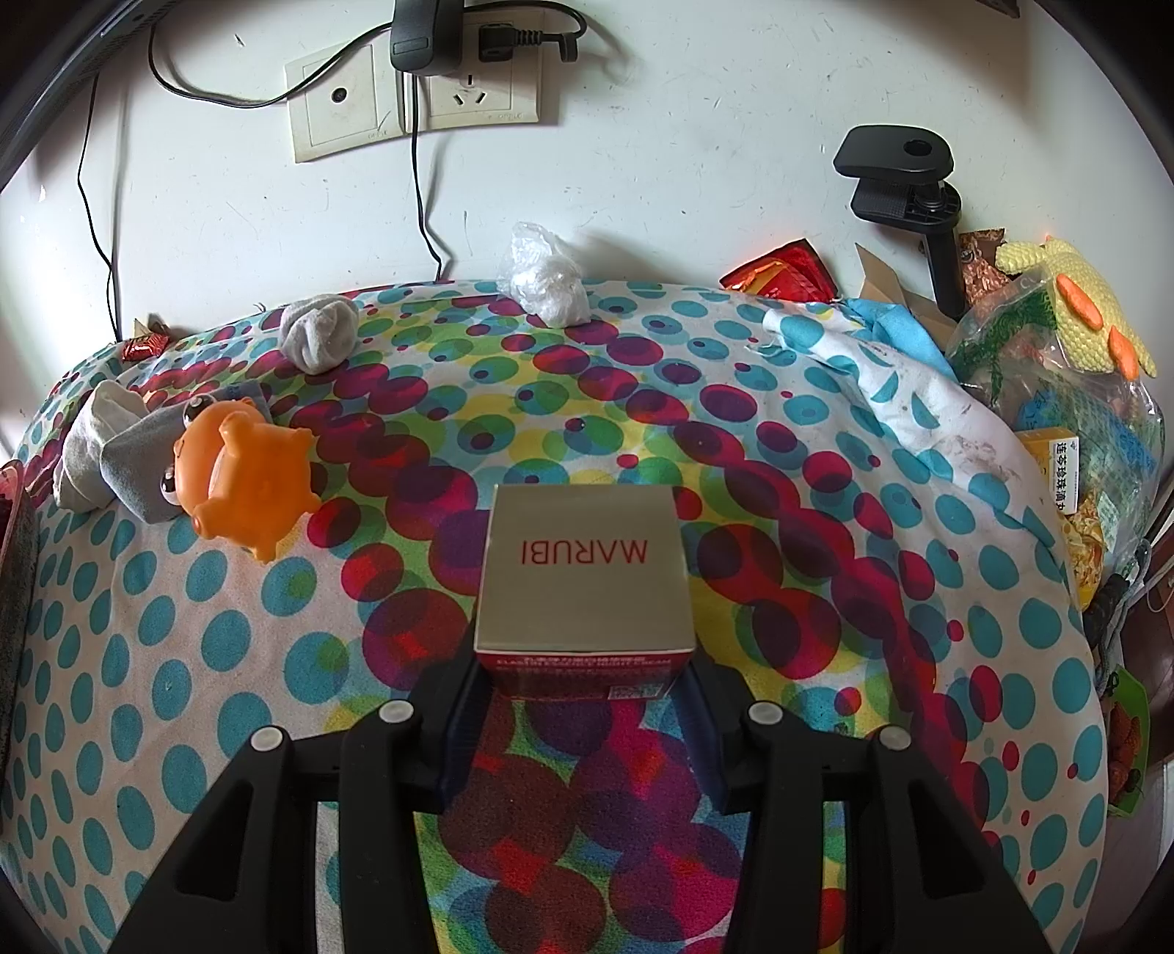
Q1. For the small tan box at <585, 610>, is its width over 8.7 cm? Format: JSON
A1. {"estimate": false}

Q2. what depth is the small tan box at <585, 610> at
Use cm. Format: JSON
A2. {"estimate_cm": 8.9}

Q3. Find the distance between the spotted cloth at <870, 534> and the camera. Use cm. Format: JSON
A3. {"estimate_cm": 15.2}

